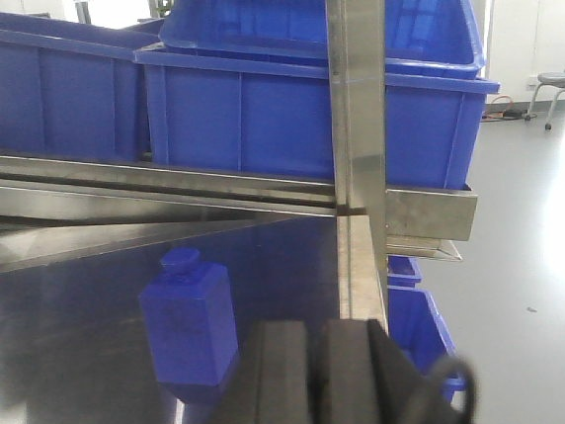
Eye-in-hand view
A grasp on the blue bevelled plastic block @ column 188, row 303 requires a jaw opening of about 0.055 metres.
